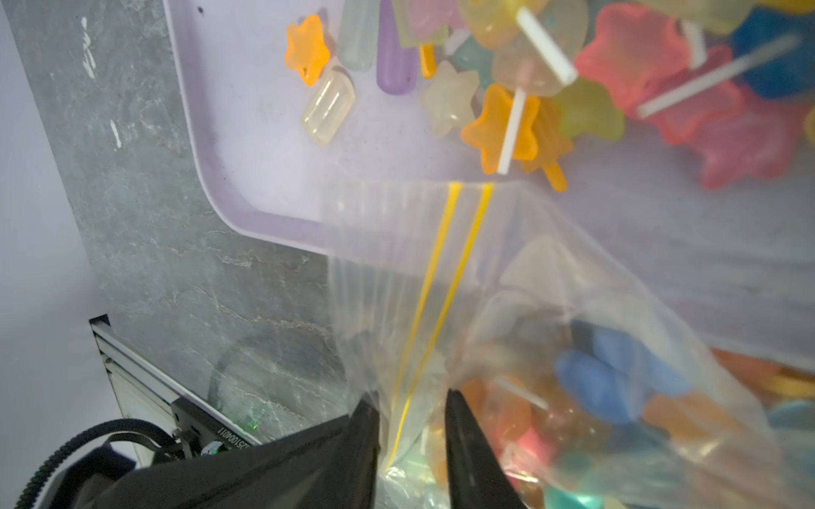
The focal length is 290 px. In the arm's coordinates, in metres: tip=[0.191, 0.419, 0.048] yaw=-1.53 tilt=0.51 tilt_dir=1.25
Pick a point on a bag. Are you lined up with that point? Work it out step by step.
Bag: pixel (595, 389)
Where the gripper would land: (447, 351)
Gap right in the image: about 0.052 m
Gap up in the image: about 0.014 m (measured in the arm's xy plane; from this camera angle, the point appears below the landing spot)
Image right, in the arm's axes = (cos(yaw), sin(yaw)) = (cos(-1.53), sin(-1.53)) = (0.041, -0.999)
Image up, in the arm's axes = (-sin(yaw), cos(yaw)) = (0.999, 0.041)
Move = gap right * image right + gap up * image up = 0.052 * (0.041, -0.999) + 0.014 * (0.999, 0.041) = (0.016, -0.051) m
Target = tip + move = (0.191, 0.419) + (0.016, -0.051) = (0.207, 0.368) m
Length of the move = sqrt(0.016^2 + (-0.051)^2) = 0.053 m
Lined up (within 0.02 m)? 0.053 >= 0.02, so no
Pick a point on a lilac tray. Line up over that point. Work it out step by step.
Lilac tray: pixel (720, 251)
Where the gripper would land: (447, 351)
Gap right in the image: about 0.074 m
Gap up in the image: about 0.054 m
Image right, in the arm's axes = (cos(yaw), sin(yaw)) = (cos(-1.53), sin(-1.53)) = (0.041, -0.999)
Image up, in the arm's axes = (-sin(yaw), cos(yaw)) = (0.999, 0.041)
Move = gap right * image right + gap up * image up = 0.074 * (0.041, -0.999) + 0.054 * (0.999, 0.041) = (0.057, -0.072) m
Target = tip + move = (0.191, 0.419) + (0.057, -0.072) = (0.248, 0.347) m
Length of the move = sqrt(0.057^2 + (-0.072)^2) = 0.092 m
Lined up before moving (within 0.02 m)? 0.092 >= 0.02, so no
